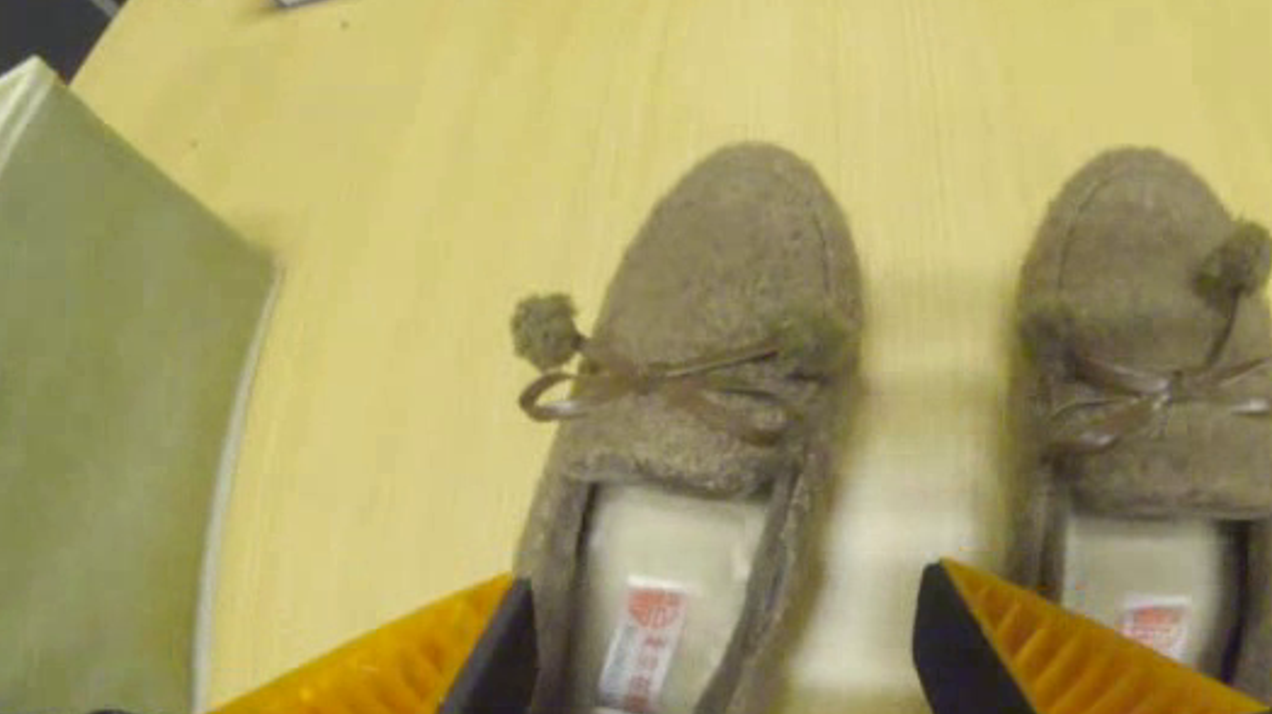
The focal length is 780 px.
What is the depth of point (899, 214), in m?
0.278
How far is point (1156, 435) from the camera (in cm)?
14.9
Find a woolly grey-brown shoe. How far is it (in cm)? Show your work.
Pixel: (693, 401)
Endpoints: (539, 485), (826, 490)
Size in the image = √((826 − 539)² + (490 − 485)²) = 287 px
True size ≈ 6.6 cm
Distance = focal length × true size / size in the image = 780 × 6.6 / 287 = 17.9 cm
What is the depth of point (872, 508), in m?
0.223
